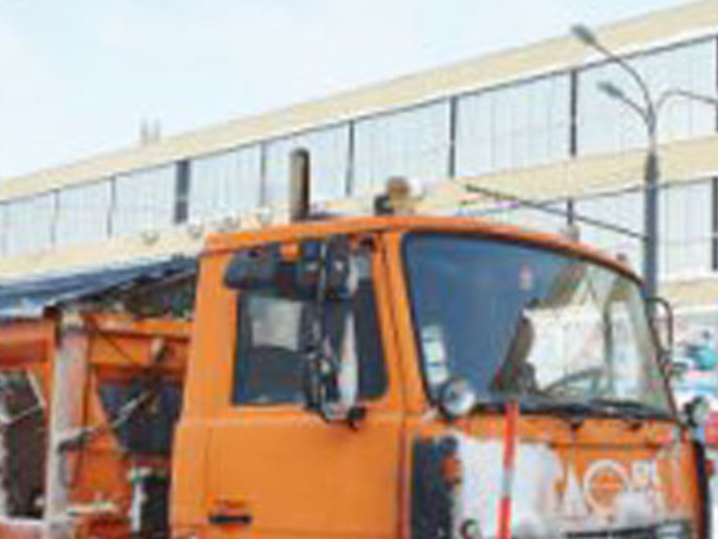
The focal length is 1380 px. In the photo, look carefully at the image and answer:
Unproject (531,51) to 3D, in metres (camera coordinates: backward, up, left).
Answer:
(-41.57, 6.57, -5.21)

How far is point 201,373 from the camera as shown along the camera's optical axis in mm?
5626

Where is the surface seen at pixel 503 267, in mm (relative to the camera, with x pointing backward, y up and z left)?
(-5173, 9, -545)

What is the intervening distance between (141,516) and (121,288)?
107 cm

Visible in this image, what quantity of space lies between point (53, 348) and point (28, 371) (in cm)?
27

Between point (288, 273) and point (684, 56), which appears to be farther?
point (684, 56)

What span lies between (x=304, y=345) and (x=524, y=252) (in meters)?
0.97

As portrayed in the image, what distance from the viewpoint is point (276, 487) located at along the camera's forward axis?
200 inches

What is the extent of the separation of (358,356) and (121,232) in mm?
54399

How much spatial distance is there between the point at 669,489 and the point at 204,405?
6.16 feet

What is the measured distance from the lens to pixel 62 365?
639 centimetres

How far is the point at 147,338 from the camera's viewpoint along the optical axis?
6.68 meters

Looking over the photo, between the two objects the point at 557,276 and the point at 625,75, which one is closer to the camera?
the point at 557,276

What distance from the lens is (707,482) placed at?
565 centimetres

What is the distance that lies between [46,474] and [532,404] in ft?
8.82

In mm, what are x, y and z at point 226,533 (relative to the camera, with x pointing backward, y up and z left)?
(-5260, -1006, 506)

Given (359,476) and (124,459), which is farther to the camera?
(124,459)

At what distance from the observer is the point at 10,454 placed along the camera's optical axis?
666cm

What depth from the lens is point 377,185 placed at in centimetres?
4642

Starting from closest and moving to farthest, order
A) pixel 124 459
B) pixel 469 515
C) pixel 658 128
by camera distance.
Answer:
pixel 469 515 < pixel 124 459 < pixel 658 128

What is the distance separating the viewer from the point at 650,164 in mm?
22100

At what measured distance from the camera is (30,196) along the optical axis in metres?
64.5

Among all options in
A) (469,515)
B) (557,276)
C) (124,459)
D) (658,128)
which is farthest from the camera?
(658,128)
